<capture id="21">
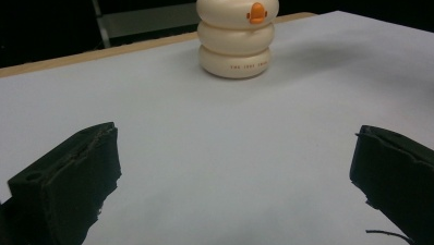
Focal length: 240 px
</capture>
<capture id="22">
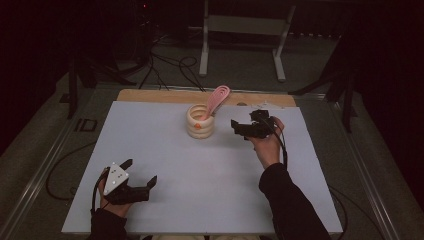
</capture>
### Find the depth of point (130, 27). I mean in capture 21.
162.1 cm

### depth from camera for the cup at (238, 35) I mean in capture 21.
27.9 cm

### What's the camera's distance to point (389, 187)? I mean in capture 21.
7.4 cm

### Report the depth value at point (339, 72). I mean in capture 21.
34.1 cm

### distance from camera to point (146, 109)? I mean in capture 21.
26.0 cm

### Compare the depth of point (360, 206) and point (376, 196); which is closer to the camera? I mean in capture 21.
point (376, 196)

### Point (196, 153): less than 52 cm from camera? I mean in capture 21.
yes

